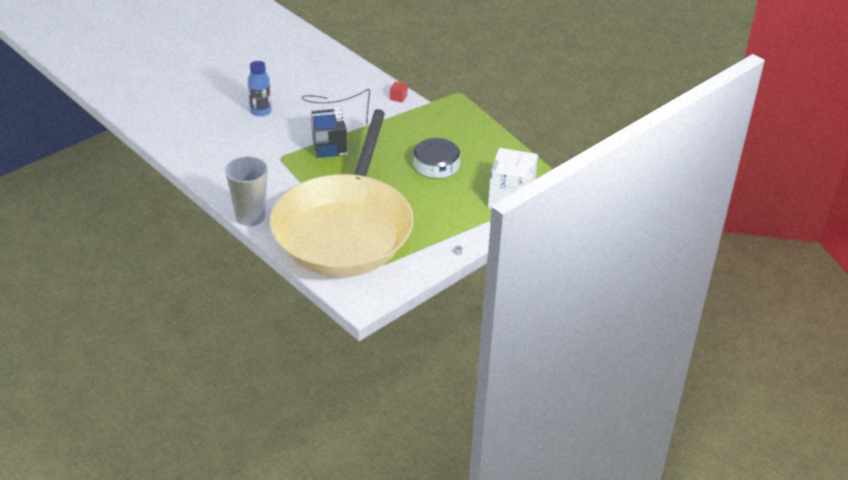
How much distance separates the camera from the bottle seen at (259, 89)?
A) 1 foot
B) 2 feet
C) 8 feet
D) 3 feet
C
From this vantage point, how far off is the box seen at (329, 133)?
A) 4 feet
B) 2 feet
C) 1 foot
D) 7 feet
D
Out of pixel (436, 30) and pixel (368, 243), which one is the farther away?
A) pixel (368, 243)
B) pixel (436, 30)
B
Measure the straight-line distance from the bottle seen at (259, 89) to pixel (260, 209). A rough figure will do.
1 foot
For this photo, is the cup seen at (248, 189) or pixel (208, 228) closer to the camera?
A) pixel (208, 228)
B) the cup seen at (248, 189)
B
